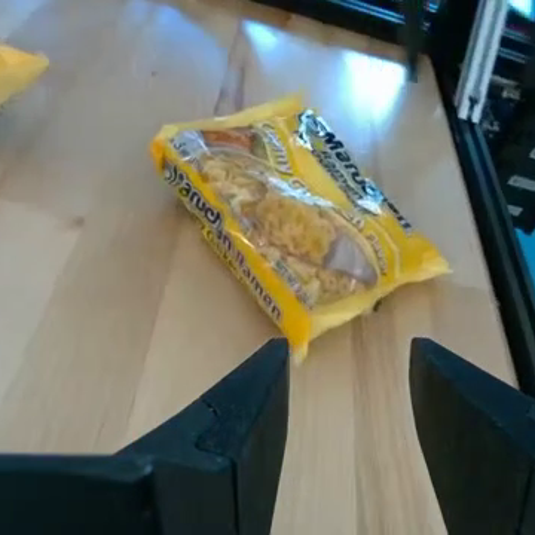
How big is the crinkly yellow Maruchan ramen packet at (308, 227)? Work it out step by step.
Physical size: about 12.7 cm
Edge pixels: (227, 117), (369, 309)
Apparent size = sqrt((369 - 227)^2 + (309 - 117)^2) = 239 px
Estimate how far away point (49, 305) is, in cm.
21.1
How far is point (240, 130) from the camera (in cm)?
25.3
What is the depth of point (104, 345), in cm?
20.7
